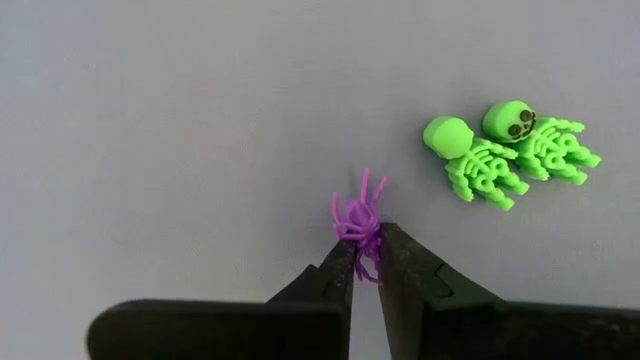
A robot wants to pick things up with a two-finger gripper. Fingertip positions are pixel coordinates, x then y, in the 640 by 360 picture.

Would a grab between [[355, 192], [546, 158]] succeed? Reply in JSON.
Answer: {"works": false, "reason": "finger_hits_object"}

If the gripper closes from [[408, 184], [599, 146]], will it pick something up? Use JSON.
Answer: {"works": true}

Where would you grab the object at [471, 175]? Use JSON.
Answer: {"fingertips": [[491, 66], [509, 228]]}

